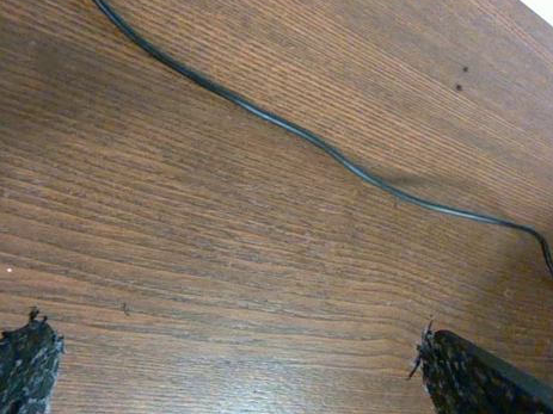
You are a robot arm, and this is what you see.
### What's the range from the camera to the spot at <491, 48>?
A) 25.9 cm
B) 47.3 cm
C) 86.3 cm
A

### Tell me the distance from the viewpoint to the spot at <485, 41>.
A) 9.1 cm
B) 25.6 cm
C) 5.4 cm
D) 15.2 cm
B

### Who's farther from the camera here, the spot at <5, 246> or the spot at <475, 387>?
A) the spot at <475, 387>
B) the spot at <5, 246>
B

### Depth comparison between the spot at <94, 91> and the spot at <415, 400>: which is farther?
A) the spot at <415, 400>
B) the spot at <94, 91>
A

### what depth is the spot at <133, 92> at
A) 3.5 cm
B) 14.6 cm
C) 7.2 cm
B

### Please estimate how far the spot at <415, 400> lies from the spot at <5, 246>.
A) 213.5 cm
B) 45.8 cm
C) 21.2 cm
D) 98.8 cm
C

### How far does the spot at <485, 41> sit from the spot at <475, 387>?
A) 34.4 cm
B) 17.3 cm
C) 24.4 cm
C

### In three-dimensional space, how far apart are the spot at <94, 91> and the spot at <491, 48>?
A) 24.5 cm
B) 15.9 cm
A

